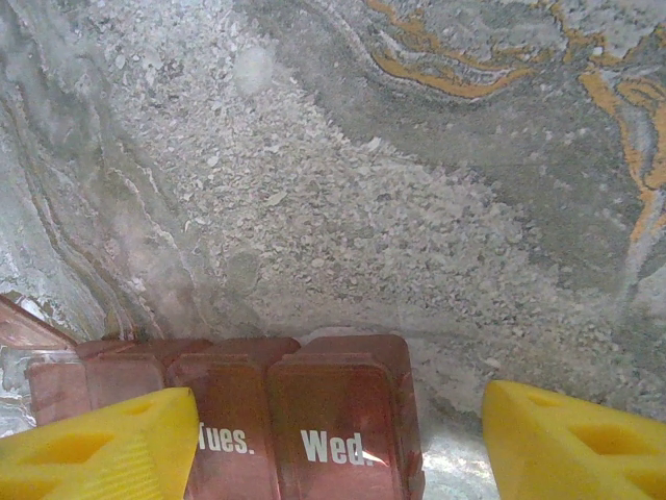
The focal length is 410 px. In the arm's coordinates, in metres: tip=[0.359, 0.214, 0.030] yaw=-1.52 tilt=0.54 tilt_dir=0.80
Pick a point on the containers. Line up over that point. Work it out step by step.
Containers: pixel (303, 411)
Where the gripper would land: (339, 404)
Gap right in the image: about -0.005 m
Gap up in the image: about 0.001 m
Image right, in the arm's axes = (cos(yaw), sin(yaw)) = (cos(-1.52), sin(-1.52)) = (0.051, -0.999)
Image up, in the arm's axes = (-sin(yaw), cos(yaw)) = (0.999, 0.051)
Move = gap right * image right + gap up * image up = -0.005 * (0.051, -0.999) + 0.001 * (0.999, 0.051) = (0.001, 0.005) m
Target = tip + move = (0.359, 0.214) + (0.001, 0.005) = (0.360, 0.219) m
Length of the move = sqrt(0.001^2 + 0.005^2) = 0.005 m
Lined up before the move (within 0.02 m)? 0.005 < 0.02, so yes
